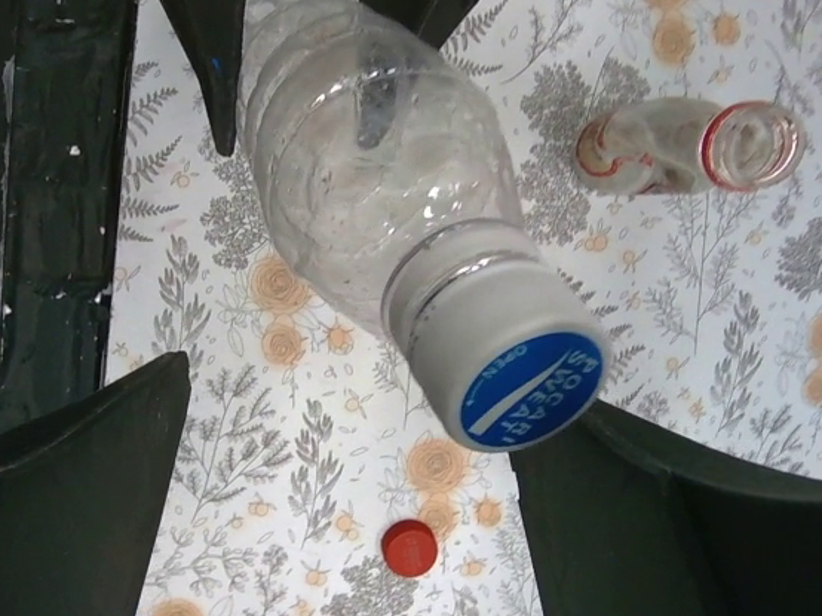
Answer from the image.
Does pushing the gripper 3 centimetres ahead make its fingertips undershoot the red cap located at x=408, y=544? Yes.
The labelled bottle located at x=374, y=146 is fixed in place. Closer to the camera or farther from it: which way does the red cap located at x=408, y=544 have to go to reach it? Closer.
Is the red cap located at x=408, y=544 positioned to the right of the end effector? Yes.
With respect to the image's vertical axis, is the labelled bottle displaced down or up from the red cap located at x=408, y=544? Up.
